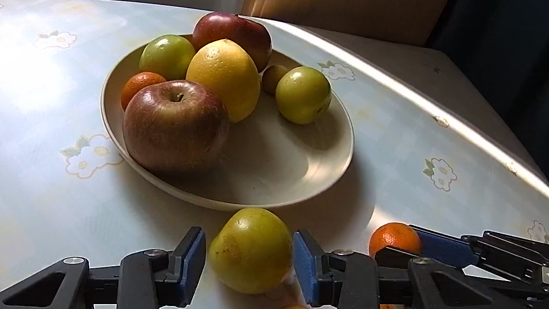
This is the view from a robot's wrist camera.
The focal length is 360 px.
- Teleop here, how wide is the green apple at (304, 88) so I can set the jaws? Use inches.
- roughly 1.9 in
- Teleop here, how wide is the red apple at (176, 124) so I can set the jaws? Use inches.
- roughly 2.5 in
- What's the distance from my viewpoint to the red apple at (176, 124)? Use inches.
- roughly 7.7 in
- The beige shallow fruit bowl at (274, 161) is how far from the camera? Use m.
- roughly 0.274 m
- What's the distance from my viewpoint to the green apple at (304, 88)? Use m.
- roughly 0.285 m
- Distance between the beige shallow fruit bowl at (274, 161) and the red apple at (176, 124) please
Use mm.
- roughly 101 mm
